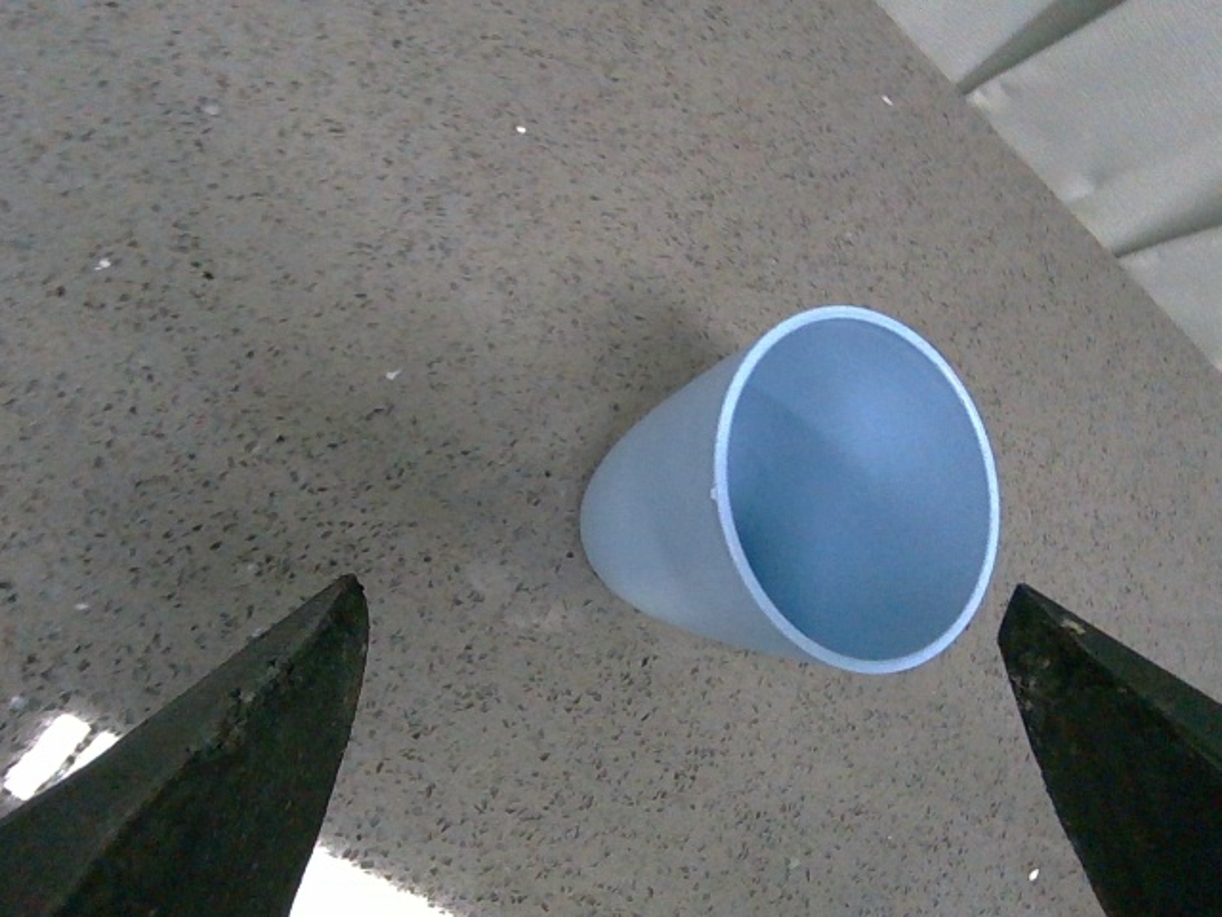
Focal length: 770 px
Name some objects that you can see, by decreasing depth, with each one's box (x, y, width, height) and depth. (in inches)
1. white curtain: [880, 0, 342, 369], 13.4 in
2. light blue cup: [580, 306, 421, 366], 8.6 in

